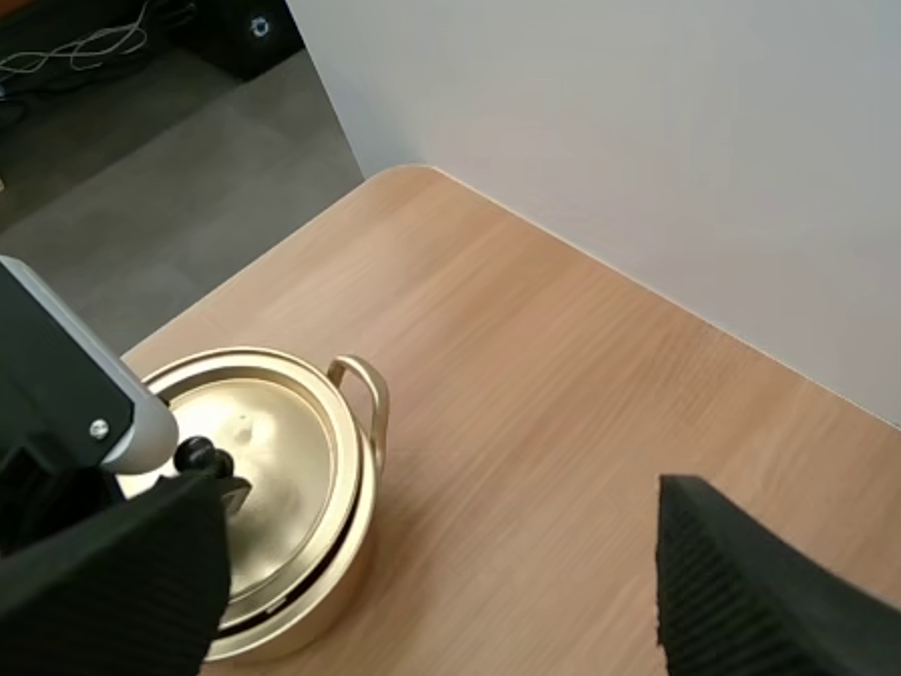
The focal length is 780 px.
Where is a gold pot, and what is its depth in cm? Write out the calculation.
Position in the image: (266, 407)
Endpoints: (258, 351), (321, 632)
Span in pixels = √((321 − 258)² + (632 − 351)²) = 288 px
True span ≈ 16.9 cm
Distance = focal length × true span ÷ span in pixels = 780 × 16.9 ÷ 288 = 45.8 cm
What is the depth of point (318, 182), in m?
2.02
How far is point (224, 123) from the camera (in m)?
2.27
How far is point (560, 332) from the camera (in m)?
0.57
